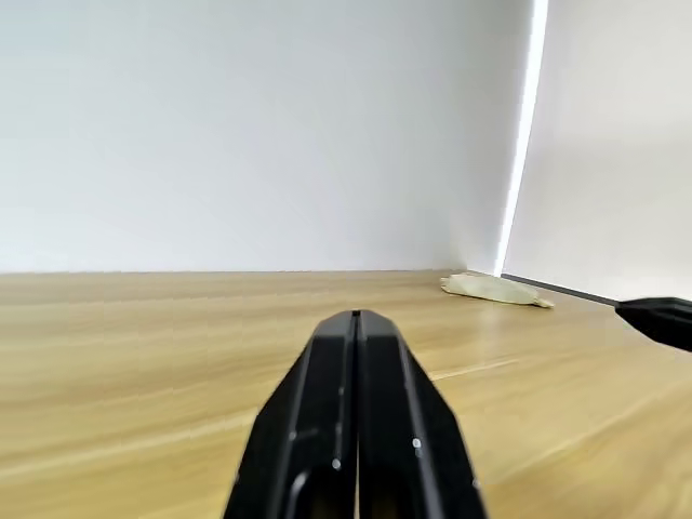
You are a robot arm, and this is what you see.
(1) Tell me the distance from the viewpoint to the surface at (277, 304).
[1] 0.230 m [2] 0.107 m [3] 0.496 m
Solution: 3
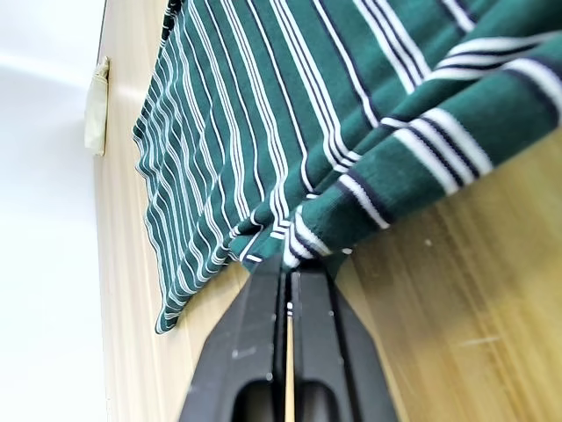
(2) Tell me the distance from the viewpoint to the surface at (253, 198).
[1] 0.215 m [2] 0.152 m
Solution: 2
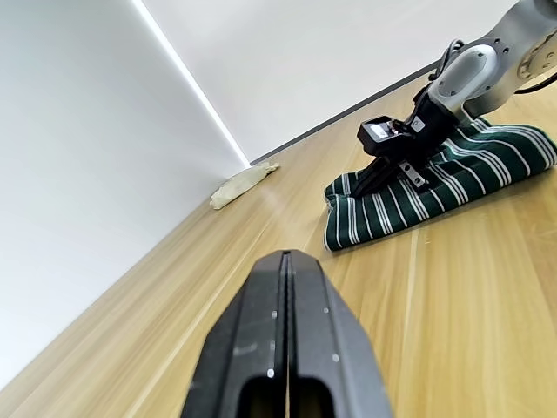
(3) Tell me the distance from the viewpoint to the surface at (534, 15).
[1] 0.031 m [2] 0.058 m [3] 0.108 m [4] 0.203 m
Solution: 4
